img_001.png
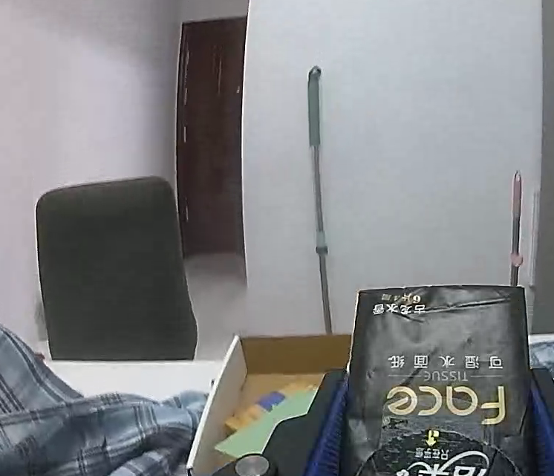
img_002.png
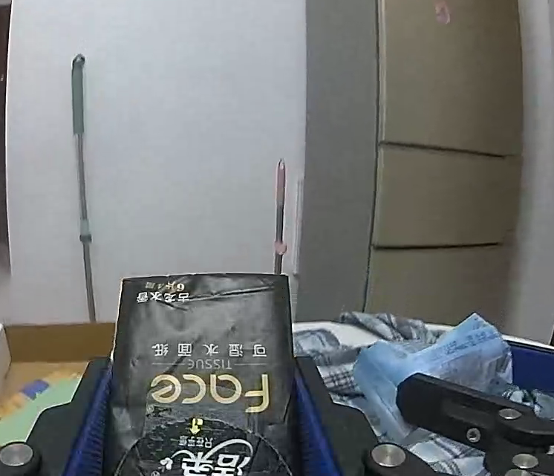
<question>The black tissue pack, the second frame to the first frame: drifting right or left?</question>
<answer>right</answer>
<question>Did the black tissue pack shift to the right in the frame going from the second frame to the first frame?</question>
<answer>yes</answer>
